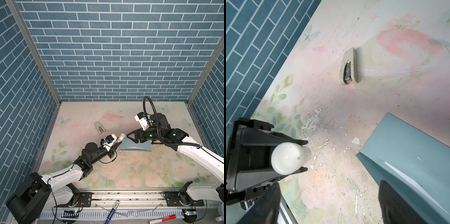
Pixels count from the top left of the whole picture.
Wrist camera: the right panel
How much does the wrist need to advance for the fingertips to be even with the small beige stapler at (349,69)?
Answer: About 32.5 cm
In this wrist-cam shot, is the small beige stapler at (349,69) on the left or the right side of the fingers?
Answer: Right
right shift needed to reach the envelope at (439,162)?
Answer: Yes
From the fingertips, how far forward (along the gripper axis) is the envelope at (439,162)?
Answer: About 10.9 cm
